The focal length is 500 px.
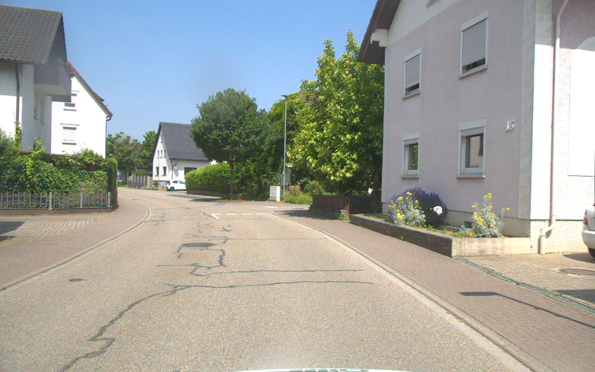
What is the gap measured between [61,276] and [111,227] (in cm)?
938

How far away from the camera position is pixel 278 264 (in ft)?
32.3

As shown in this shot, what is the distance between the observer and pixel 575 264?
9666mm

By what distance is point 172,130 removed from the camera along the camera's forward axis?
252ft

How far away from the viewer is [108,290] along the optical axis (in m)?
7.37

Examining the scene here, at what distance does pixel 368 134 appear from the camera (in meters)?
20.5

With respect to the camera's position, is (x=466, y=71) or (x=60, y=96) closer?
(x=466, y=71)

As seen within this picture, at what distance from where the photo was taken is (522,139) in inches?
450

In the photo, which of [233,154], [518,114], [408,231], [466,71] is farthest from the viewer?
[233,154]

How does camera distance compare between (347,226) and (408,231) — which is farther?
(347,226)

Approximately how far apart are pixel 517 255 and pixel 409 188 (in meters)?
6.59

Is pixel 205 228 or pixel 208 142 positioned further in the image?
pixel 208 142

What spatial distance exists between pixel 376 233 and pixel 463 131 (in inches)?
151

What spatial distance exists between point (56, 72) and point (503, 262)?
2540cm

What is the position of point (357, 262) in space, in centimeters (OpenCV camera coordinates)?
(112, 154, 1022)

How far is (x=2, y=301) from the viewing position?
22.2ft

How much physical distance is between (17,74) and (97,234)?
12.4 m

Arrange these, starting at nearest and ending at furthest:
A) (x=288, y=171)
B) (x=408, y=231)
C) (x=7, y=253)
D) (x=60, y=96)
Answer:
1. (x=7, y=253)
2. (x=408, y=231)
3. (x=60, y=96)
4. (x=288, y=171)

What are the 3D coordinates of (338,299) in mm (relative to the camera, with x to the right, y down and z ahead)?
(494, 1539, 6904)

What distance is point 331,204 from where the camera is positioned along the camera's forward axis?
2253cm

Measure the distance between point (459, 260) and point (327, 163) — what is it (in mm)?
10997

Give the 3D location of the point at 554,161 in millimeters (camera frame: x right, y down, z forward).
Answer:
(5588, -458, 11072)

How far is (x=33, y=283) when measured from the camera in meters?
8.00
